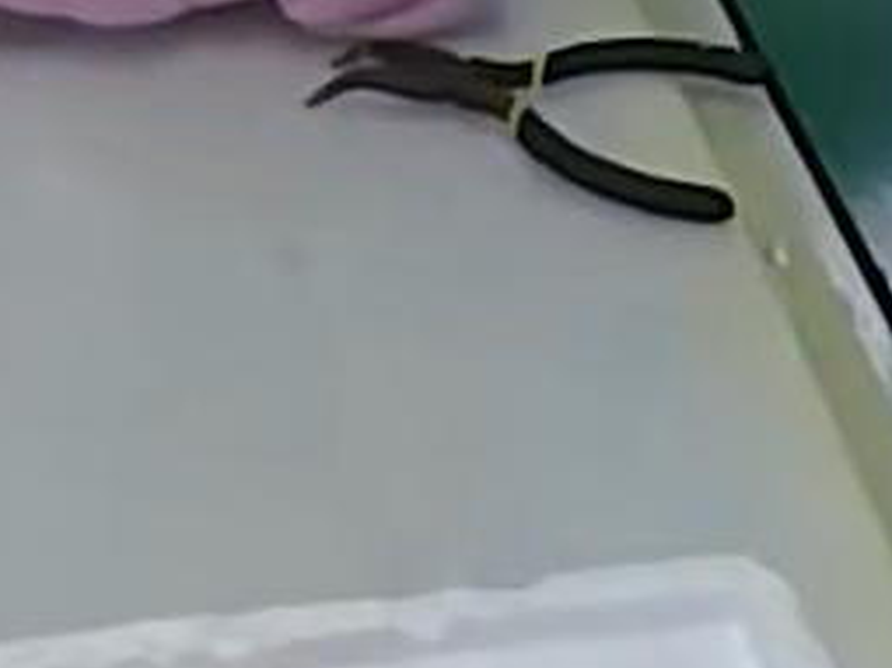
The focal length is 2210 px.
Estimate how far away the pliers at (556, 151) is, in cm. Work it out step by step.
Edges: (306, 98), (733, 207)
Physical size across the view ≈ 12.0 cm
Apparent size = √((733 − 306)² + (207 − 98)²) = 441 px
Distance = focal length × physical size / apparent size = 2210 × 12.0 / 441 = 60.1 cm
